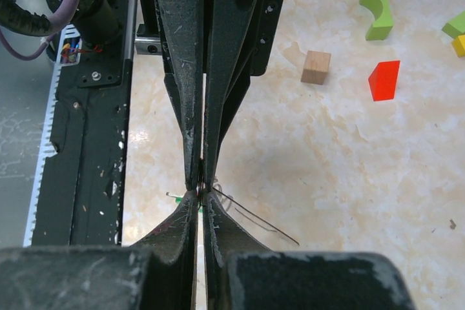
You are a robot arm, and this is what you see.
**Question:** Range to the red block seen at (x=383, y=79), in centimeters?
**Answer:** 34.7cm

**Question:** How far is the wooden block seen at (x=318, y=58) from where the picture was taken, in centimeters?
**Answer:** 35.9cm

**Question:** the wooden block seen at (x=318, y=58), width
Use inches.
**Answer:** 1.2in

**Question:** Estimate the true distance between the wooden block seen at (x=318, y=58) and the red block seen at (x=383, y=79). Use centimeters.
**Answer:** 8.3cm

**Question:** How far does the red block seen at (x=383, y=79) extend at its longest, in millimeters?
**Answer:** 48mm

